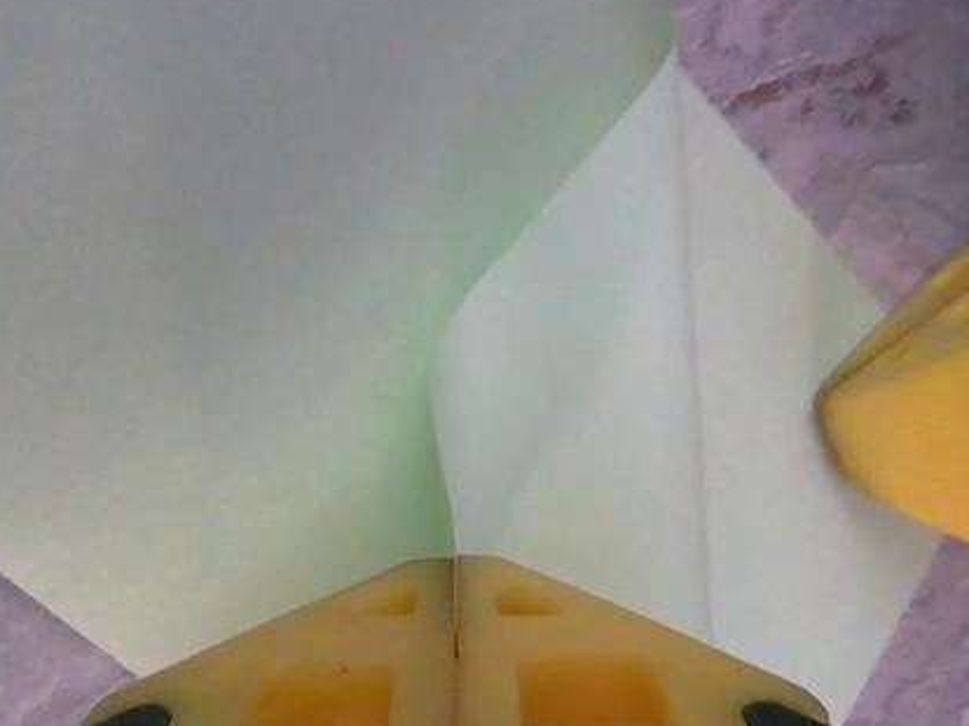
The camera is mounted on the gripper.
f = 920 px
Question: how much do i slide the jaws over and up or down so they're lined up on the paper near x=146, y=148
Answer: Go 32 millimetres left and 41 millimetres up.

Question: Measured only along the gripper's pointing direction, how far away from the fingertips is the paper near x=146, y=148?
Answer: The paper near x=146, y=148: 23 millimetres.

